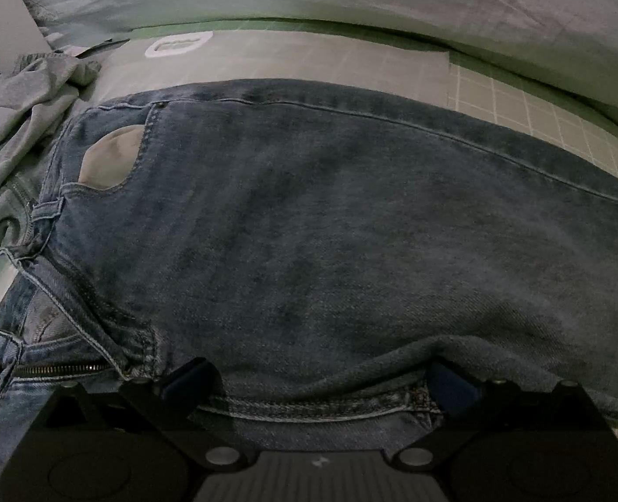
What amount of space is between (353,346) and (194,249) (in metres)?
0.089

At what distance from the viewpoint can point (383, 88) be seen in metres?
0.252

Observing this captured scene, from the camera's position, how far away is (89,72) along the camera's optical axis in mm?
313

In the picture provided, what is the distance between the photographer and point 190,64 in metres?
0.297

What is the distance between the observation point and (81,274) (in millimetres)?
154

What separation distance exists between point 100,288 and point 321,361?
0.403 feet

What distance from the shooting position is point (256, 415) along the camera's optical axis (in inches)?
4.84

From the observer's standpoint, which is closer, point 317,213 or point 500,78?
point 317,213

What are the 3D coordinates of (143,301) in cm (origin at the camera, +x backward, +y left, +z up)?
(-14.5, 8.2, -2.3)

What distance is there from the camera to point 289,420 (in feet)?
0.400

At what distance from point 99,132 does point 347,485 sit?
26.7 centimetres

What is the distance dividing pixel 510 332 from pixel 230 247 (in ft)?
0.458

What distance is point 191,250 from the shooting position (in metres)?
0.155

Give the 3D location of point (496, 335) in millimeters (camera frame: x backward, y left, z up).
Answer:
(-128, -85, -37)

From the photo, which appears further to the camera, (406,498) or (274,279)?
(274,279)

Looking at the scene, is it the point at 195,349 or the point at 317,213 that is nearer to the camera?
the point at 195,349

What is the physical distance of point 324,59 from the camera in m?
0.279
